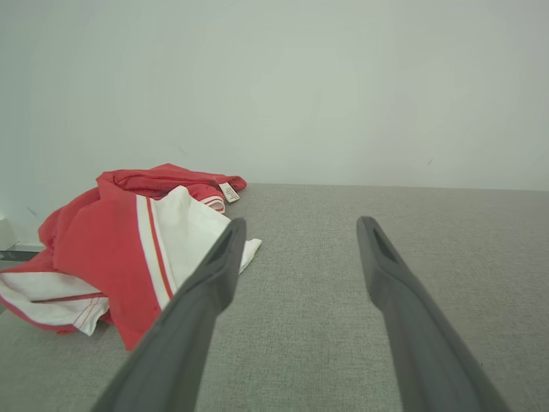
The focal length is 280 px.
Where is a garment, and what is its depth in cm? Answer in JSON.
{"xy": [128, 239], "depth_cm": 22.6}
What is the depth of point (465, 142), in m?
0.61
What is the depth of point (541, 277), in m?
0.28
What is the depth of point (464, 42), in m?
0.52
